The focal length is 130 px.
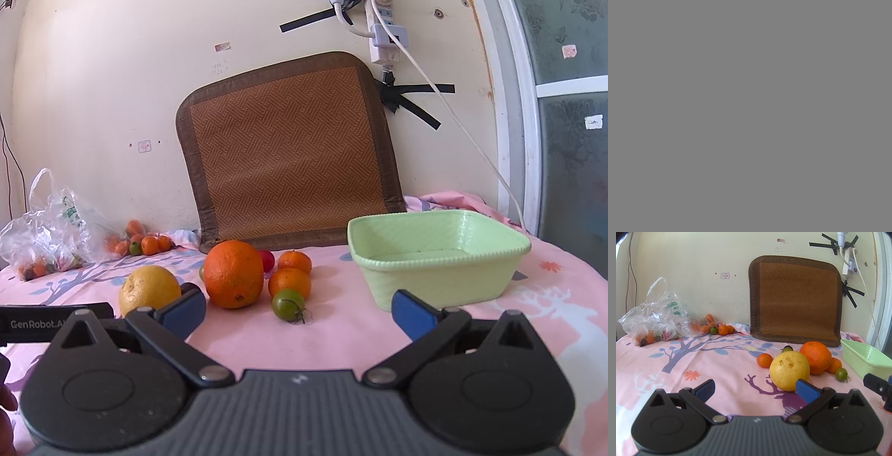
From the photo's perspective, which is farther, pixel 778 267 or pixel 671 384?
pixel 778 267

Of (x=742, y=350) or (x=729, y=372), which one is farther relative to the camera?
(x=742, y=350)

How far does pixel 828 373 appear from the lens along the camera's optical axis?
0.819ft

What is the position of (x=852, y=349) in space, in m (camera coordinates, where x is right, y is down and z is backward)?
(0.238, -0.002, -0.258)

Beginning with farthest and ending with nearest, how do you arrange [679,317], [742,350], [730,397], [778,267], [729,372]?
[778,267], [679,317], [742,350], [729,372], [730,397]

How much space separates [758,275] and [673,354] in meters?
0.37

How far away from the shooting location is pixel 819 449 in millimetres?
36

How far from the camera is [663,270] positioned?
14.47 inches

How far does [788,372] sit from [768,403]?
52mm

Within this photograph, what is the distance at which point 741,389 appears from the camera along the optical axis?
191 mm

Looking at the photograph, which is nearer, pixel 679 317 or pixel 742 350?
pixel 742 350

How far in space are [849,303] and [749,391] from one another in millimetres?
571

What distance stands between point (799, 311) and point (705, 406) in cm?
46.3

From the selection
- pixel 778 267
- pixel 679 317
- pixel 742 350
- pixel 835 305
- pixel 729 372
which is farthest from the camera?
pixel 835 305

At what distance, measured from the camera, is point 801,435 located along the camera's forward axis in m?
0.05

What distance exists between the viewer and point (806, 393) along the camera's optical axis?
0.371 feet

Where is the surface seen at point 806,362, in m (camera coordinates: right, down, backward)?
(0.074, 0.018, -0.183)

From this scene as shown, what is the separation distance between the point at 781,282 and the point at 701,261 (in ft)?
1.05

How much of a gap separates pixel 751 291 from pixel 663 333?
1.095 ft

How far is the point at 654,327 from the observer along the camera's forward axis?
0.31 metres

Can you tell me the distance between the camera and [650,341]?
293 mm

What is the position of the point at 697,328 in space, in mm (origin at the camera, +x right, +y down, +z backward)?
(-195, -73, -385)

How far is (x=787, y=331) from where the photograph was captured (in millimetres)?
476
